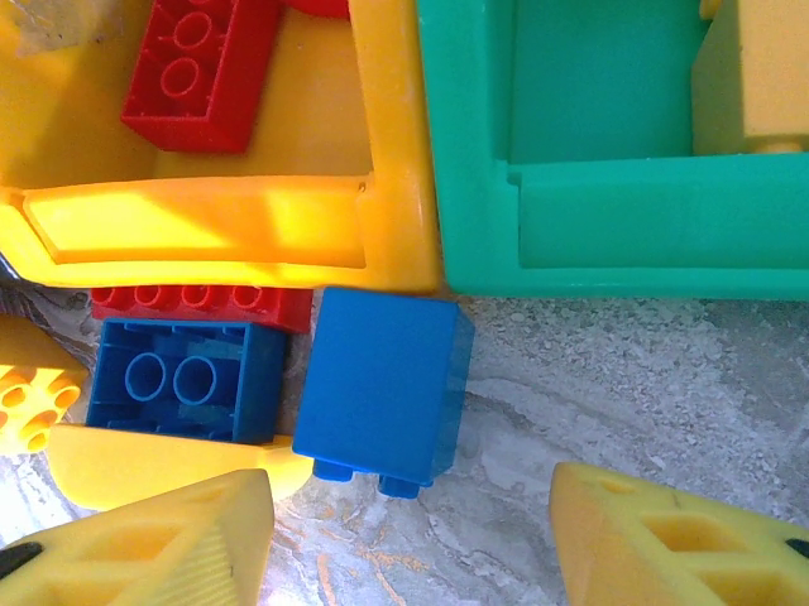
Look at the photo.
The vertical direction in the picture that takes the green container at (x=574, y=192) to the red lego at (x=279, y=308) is down.
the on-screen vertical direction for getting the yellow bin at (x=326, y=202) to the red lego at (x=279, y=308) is down
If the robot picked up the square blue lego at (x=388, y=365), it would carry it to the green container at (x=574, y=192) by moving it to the right in the frame.
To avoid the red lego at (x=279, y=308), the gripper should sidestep right.
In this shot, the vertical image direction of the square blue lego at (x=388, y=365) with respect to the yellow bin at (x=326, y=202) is down.
